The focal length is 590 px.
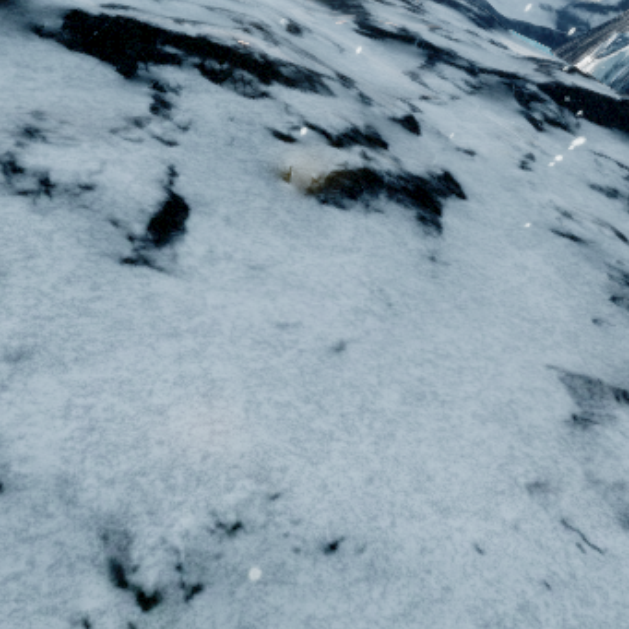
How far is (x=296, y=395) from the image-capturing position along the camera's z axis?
3343 mm

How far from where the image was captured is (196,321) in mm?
3432

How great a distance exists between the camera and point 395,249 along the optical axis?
5.25 m

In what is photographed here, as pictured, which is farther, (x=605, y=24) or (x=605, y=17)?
(x=605, y=17)

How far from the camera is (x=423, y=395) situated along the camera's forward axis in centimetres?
385

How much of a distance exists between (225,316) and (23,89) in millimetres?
2907

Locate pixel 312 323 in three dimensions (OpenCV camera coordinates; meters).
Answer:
(-0.03, 0.05, 3.91)

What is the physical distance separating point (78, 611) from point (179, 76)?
5.05 metres

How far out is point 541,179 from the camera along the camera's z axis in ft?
28.9

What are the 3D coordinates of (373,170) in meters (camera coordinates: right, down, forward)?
(0.59, -1.50, 6.10)

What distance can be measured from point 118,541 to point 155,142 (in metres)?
3.33

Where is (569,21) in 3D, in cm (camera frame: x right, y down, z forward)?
(1743, -2041, 4137)

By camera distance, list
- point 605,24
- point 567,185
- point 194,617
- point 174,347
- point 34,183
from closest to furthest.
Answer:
point 194,617
point 174,347
point 34,183
point 567,185
point 605,24

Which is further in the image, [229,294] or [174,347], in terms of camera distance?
[229,294]

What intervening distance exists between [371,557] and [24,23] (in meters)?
5.76

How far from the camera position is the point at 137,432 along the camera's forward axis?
2721 mm

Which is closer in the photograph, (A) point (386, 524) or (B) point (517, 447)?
(A) point (386, 524)

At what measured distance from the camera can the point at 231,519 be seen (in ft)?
8.52

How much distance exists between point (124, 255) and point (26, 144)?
1.26m

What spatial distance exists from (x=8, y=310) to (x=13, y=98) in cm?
250

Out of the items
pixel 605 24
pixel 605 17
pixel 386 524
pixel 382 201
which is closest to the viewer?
pixel 386 524

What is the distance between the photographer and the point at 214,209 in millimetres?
4385

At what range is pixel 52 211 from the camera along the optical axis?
11.6 ft
